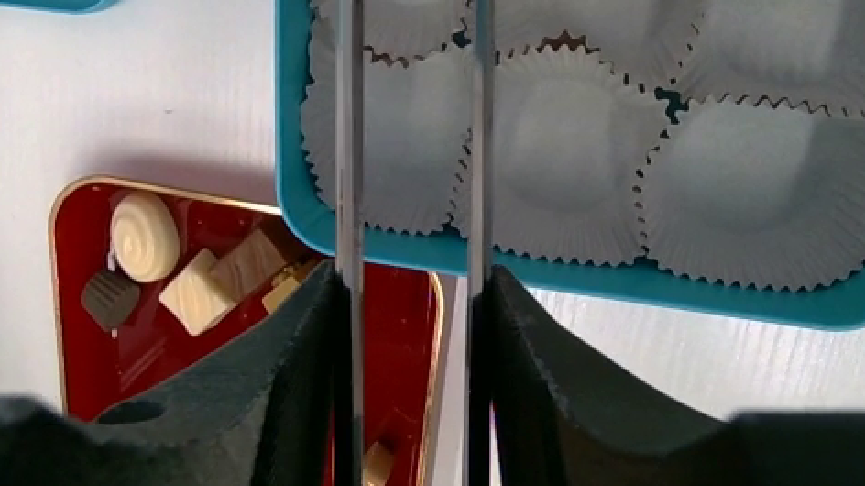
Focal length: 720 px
(1) From the wrist camera, does the red tray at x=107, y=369 show up left or right of the gripper? Reply in plain English.
Solution: Left.
(2) Does the TCP fall short of the red tray after 1 inch along its heading? Write 1 for yes and 0 for no.
Solution: 1
